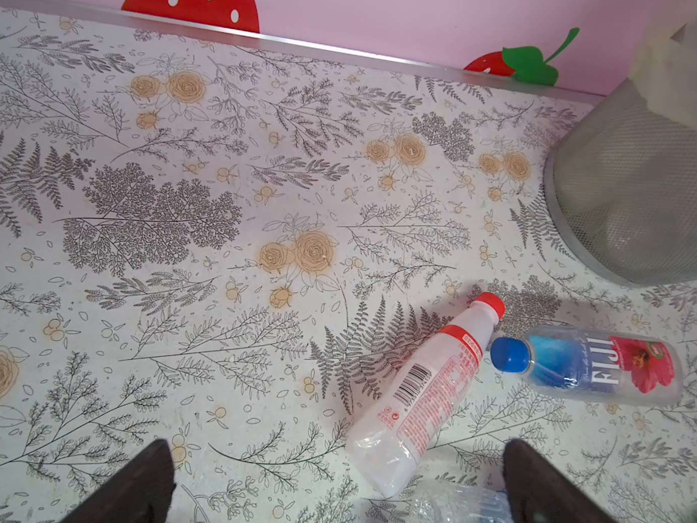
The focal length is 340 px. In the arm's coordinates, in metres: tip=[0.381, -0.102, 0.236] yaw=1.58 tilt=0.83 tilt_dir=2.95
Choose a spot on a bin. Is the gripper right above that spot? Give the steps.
Bin: at (684, 197)
Spot straight below the gripper: (292, 409)
Offset right in the image ≈ 0.324 m
Offset up in the image ≈ 0.162 m
Image right, in the arm's axes = (cos(yaw), sin(yaw)) = (cos(1.58), sin(1.58)) = (-0.009, 1.000)
Image up, in the arm's axes = (-sin(yaw), cos(yaw)) = (-1.000, -0.009)
Move = offset right × image right + offset up × image up = 0.324 × (-0.009, 1.000) + 0.162 × (-1.000, -0.009) = (-0.165, 0.323) m
New position = tip + move = (0.381, -0.102) + (-0.165, 0.323) = (0.216, 0.221) m
Length of the move = √((-0.165)² + 0.323²) = 0.363 m
Lined up (within 0.02 m)? 0.363 ≥ 0.02, so no
